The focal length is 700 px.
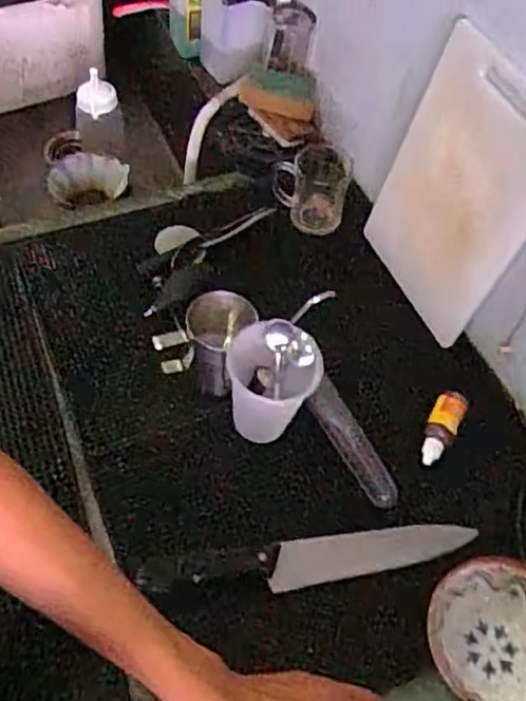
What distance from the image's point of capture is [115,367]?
0.76 metres

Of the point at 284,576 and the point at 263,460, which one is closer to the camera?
the point at 284,576

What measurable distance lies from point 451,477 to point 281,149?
1.604 ft

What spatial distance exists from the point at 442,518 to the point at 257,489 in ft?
0.60

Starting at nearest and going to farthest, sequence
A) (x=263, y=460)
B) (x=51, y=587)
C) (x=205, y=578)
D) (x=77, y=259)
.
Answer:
(x=51, y=587) < (x=205, y=578) < (x=263, y=460) < (x=77, y=259)

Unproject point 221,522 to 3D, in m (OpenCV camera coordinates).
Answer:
(-0.041, 0.164, 0.679)

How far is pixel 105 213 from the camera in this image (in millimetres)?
919

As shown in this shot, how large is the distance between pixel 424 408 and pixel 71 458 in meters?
0.37

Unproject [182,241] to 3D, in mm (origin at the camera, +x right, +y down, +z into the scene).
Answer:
(-101, -137, 860)

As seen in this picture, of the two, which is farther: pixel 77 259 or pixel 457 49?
pixel 77 259

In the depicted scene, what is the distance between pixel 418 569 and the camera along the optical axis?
667 mm

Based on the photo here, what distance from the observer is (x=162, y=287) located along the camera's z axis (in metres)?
0.80

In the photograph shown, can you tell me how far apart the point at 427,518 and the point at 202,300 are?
1.021ft

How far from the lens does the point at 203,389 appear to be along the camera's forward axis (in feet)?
2.41

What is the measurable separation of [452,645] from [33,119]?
1.15 meters

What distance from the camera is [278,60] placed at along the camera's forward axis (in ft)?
3.27

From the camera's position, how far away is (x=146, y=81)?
1.23 metres

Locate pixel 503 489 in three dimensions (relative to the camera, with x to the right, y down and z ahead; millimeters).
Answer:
(241, 139, 714)

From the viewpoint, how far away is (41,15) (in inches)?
47.58

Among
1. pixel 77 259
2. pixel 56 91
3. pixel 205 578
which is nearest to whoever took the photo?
pixel 205 578

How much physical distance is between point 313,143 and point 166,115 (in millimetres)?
446

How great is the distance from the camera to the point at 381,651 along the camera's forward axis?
0.64m

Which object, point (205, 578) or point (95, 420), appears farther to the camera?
point (95, 420)
